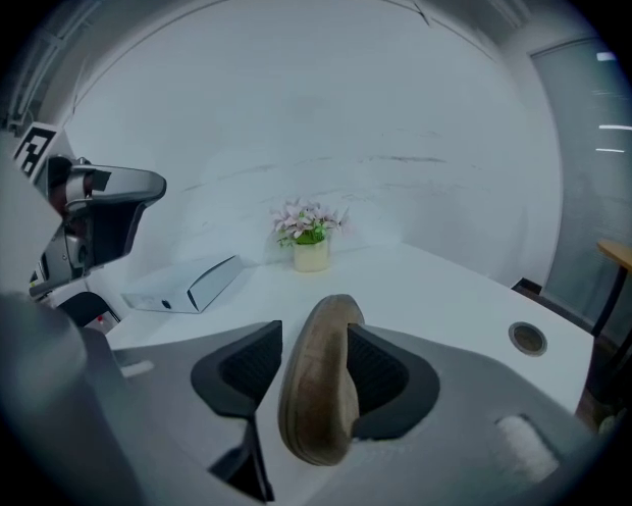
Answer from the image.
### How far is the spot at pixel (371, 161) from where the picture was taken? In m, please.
0.448 m

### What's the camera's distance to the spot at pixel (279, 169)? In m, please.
0.432 m

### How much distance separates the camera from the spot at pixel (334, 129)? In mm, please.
407 mm

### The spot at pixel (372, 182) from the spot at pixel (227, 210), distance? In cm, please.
48.5 cm

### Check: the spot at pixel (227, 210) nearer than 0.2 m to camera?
Nope

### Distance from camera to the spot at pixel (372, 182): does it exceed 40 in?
Nope

